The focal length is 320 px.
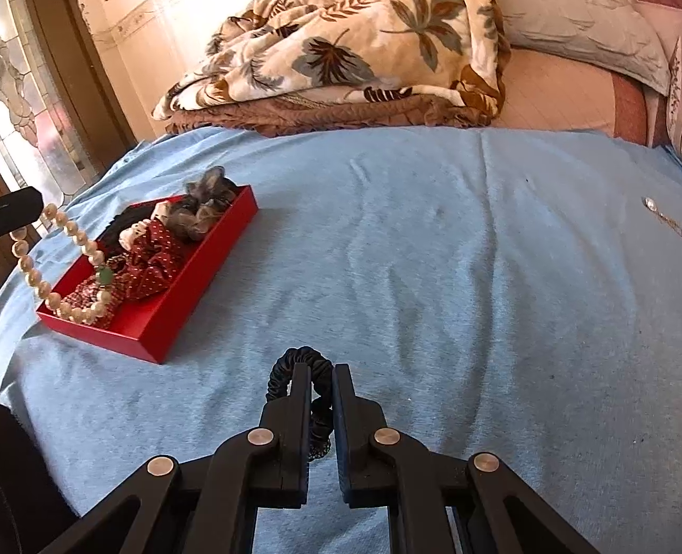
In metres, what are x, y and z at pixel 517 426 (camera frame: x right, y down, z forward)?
(0.107, 0.087, 0.157)

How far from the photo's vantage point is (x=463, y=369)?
19.5 centimetres

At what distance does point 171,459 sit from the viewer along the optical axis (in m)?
0.062

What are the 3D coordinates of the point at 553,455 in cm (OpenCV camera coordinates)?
(12.7, 10.1, 13.7)

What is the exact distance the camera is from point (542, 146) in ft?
1.316

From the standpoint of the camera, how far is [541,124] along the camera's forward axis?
0.469 meters

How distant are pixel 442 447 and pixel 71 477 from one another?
288mm

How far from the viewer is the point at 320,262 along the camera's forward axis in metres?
0.300

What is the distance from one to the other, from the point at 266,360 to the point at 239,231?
181mm

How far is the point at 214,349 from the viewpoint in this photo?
0.241 m

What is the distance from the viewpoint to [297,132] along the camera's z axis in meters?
0.604

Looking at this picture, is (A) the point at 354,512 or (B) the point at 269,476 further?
(A) the point at 354,512

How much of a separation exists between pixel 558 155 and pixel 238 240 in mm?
457

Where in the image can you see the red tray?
(194,288)

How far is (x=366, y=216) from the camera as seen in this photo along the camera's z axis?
34.0 cm

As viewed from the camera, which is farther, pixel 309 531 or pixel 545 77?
pixel 545 77

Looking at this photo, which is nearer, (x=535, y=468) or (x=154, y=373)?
(x=535, y=468)

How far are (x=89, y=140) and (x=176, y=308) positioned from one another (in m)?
1.198

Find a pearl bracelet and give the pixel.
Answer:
(58,261)

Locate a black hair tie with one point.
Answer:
(302, 359)
